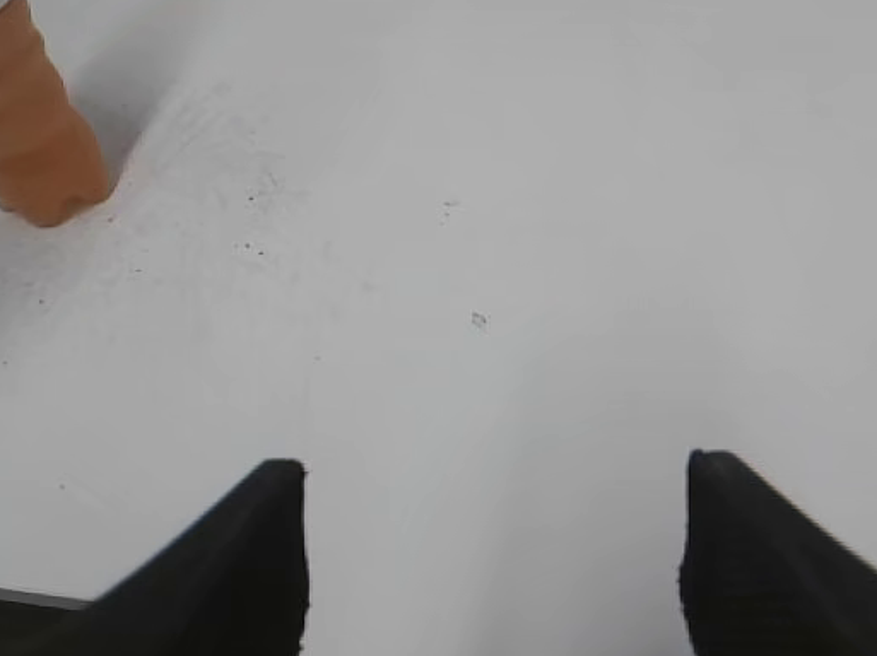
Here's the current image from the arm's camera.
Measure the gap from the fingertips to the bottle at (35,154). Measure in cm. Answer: 40.1 centimetres.
